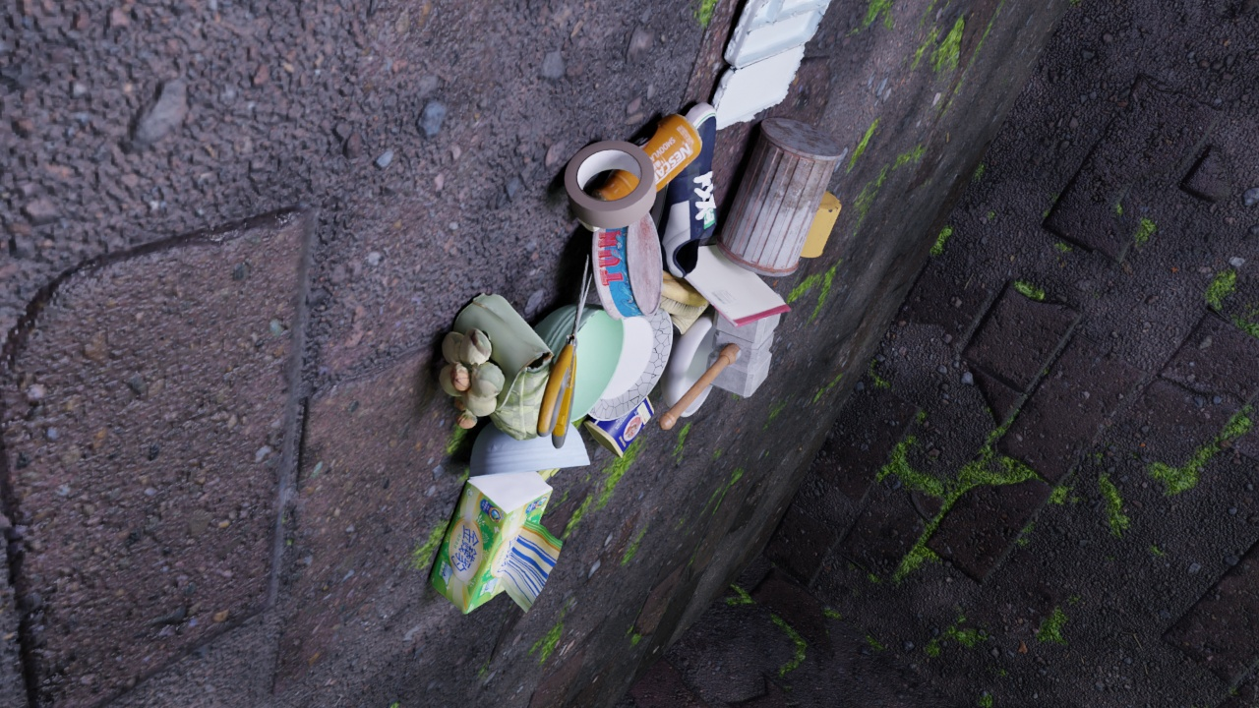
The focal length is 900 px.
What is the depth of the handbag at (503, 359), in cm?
97.2
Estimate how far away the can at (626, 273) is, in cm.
105.9
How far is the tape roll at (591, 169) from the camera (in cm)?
93.9
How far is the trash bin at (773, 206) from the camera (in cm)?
132.4
